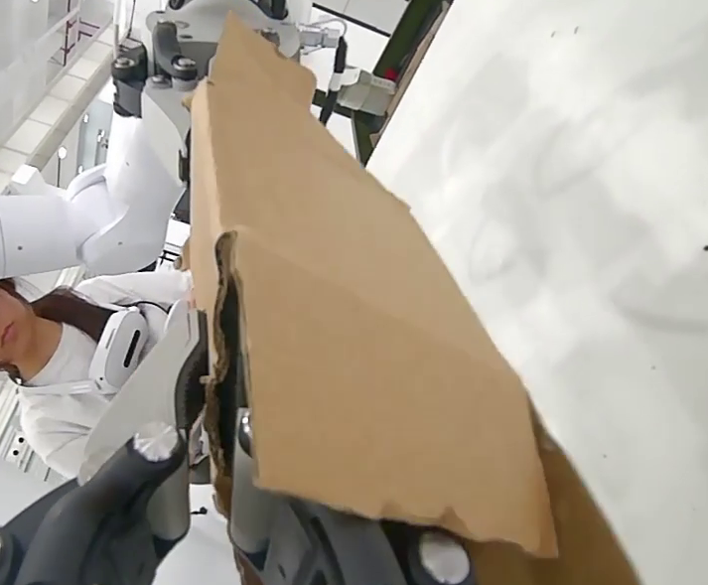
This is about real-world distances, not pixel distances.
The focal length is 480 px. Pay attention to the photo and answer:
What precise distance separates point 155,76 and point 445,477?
174 mm

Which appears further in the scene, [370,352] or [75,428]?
[75,428]

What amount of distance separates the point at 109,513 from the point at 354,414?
0.043 metres

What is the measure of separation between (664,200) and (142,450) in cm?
25.7

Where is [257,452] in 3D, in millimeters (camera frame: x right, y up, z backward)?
(-14, -24, -68)

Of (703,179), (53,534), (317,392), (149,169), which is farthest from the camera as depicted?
(149,169)

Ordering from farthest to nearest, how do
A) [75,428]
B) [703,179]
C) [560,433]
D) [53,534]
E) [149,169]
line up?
[75,428] → [149,169] → [560,433] → [703,179] → [53,534]

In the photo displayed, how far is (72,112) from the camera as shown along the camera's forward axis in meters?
5.425

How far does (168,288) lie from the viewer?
0.878 meters

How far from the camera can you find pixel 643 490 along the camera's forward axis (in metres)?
0.216

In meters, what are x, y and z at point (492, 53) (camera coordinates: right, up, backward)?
(0.110, 0.194, -0.417)

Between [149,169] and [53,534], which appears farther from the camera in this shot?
[149,169]

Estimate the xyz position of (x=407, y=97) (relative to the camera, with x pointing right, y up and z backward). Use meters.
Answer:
(0.056, 0.215, -0.552)

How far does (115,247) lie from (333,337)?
17.58 inches

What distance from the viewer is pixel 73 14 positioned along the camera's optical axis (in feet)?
18.869

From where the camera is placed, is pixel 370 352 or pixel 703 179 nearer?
pixel 370 352

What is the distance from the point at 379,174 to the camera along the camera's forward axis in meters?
0.568

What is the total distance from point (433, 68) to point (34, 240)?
0.446m

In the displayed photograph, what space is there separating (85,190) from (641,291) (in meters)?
0.466

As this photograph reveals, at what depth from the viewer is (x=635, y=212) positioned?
0.260 m

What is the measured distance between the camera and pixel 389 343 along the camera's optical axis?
97 millimetres

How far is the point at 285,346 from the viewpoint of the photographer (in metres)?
0.081

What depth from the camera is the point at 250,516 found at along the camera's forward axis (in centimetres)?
8.3
